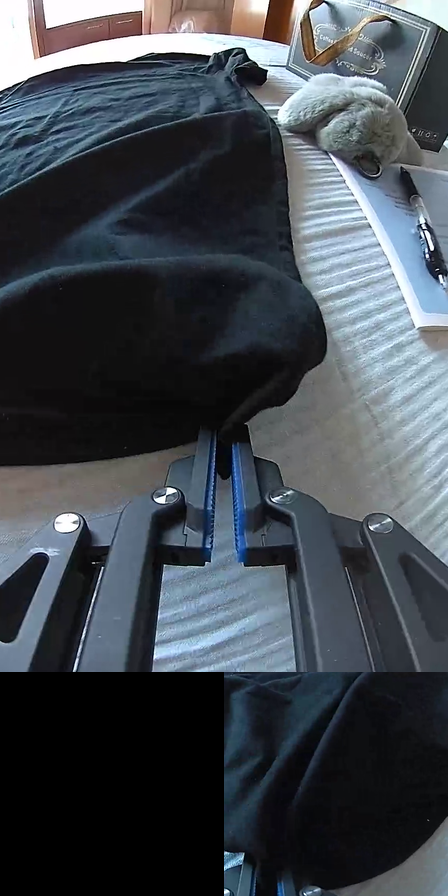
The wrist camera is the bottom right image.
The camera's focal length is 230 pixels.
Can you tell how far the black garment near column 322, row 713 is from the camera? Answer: roughly 15.7 cm
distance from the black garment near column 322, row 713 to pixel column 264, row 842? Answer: roughly 9.6 cm
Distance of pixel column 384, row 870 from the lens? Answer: roughly 12.9 cm
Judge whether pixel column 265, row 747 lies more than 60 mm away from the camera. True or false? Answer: true
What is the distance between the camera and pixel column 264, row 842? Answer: roughly 10.4 cm
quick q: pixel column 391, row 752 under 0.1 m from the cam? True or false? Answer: false
